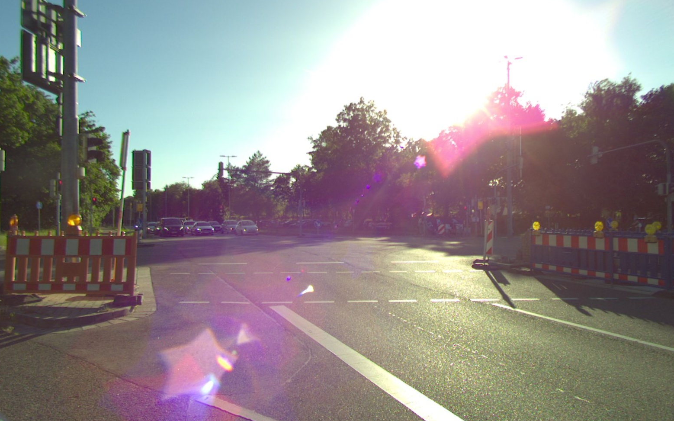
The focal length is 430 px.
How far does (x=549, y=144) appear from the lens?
47.9 meters

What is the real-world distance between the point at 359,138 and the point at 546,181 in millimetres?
24867

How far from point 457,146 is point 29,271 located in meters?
52.9

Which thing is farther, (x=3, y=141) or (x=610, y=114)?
(x=610, y=114)

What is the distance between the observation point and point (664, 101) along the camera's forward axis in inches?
1821

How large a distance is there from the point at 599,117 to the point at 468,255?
45.6 metres

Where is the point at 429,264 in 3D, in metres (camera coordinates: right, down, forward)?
(2.85, 1.60, 13.19)

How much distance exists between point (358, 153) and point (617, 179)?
29160mm

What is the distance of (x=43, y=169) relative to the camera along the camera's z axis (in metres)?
44.4

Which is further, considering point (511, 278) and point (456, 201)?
point (456, 201)

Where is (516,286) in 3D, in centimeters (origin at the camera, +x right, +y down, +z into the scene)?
(368, 152, 882)

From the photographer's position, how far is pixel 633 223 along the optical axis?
47863 millimetres

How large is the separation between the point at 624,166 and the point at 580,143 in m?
4.70

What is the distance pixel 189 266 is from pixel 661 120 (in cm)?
5266

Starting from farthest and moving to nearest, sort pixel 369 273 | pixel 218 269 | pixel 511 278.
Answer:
pixel 218 269
pixel 369 273
pixel 511 278

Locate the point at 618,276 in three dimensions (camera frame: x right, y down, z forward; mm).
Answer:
(5613, 1273, 8562)

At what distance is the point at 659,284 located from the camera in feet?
25.5

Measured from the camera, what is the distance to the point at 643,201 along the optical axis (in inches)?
1980

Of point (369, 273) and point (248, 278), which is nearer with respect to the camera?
point (248, 278)

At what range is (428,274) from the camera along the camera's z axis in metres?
10.9

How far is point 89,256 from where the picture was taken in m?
7.05

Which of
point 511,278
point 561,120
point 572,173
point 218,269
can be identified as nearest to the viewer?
point 511,278

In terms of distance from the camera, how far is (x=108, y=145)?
5674cm
